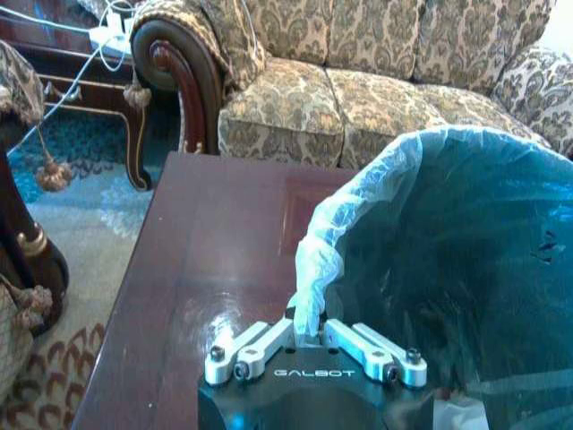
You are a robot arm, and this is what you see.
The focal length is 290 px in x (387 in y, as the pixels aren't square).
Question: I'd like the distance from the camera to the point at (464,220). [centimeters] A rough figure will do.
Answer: Along the camera's viewing axis, the point at (464,220) is 25 centimeters out.

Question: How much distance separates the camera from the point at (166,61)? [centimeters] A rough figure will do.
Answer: The distance between the lens and the point at (166,61) is 103 centimeters.

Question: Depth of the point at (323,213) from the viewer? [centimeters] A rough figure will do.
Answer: The image puts the point at (323,213) at a depth of 18 centimeters.

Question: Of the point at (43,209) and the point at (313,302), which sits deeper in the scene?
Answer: From the camera's viewpoint, the farther of the point at (43,209) and the point at (313,302) is the point at (43,209).

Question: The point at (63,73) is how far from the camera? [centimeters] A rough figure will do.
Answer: From where the picture was taken, the point at (63,73) is about 112 centimeters away.

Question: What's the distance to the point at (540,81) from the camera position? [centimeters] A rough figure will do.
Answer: The camera is separated from the point at (540,81) by 153 centimeters.

